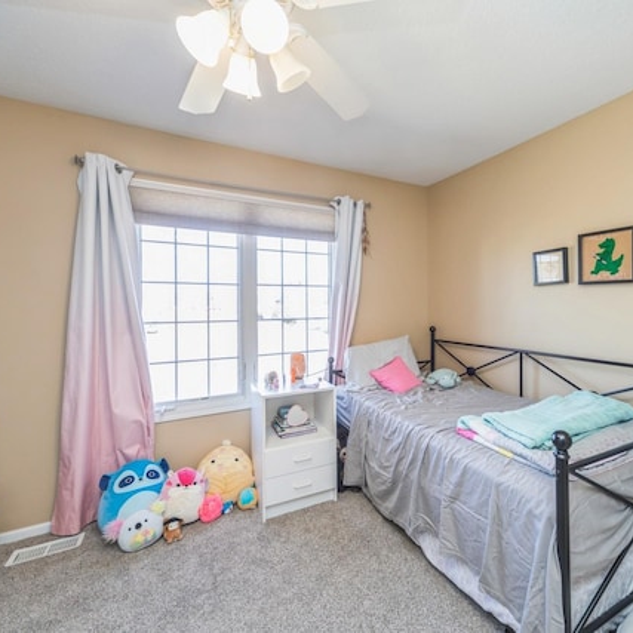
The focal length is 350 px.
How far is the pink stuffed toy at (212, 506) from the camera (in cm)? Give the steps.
Edge pixels: (209, 493), (209, 523)
Actual span: about 17.9 cm
Span in pixels = 523 - 493 = 30 px
Distance = focal length * actual span / span in pixels = 350 * 17.9 / 30 = 208.8 cm
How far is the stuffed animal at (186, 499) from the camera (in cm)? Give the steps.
Edge pixels: (183, 467), (183, 524)
Actual span: about 34.4 cm
Span in pixels = 524 - 467 = 57 px
Distance = focal length * actual span / span in pixels = 350 * 34.4 / 57 = 211.2 cm
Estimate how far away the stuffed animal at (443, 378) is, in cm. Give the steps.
Edge pixels: (424, 379), (461, 379)
Actual span: about 28.7 cm
Span in pixels = 461 - 424 = 37 px
Distance = focal length * actual span / span in pixels = 350 * 28.7 / 37 = 271.5 cm
